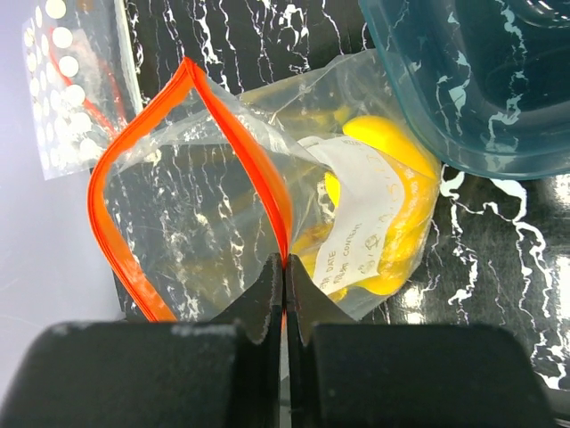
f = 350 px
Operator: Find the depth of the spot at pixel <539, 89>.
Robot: ~260 millimetres.
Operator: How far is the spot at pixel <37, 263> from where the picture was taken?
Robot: ~660 millimetres.
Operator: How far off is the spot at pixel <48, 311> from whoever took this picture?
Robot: ~671 millimetres.
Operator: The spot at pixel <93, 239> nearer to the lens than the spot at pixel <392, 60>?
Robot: No.
